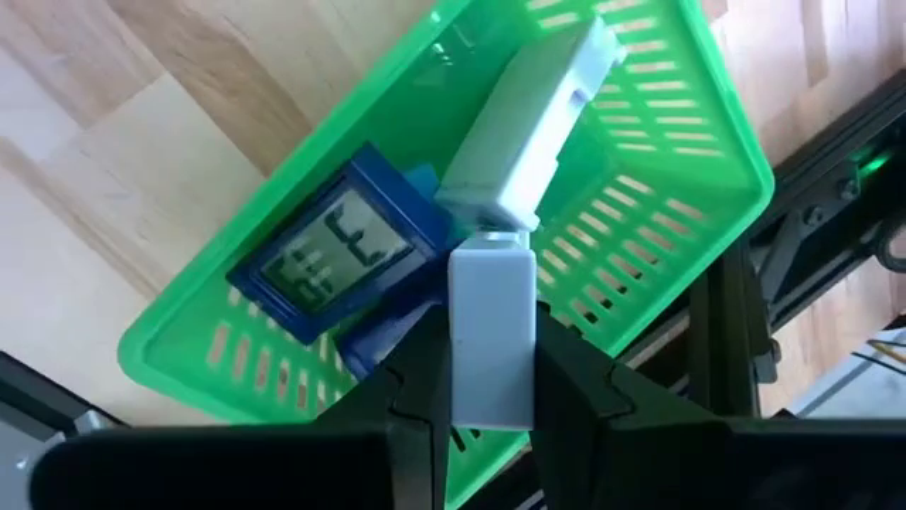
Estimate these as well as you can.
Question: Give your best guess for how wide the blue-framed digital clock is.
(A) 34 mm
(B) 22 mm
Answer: A

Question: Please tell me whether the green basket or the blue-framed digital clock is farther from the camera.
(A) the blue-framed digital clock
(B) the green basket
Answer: B

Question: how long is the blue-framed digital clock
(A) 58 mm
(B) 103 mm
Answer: A

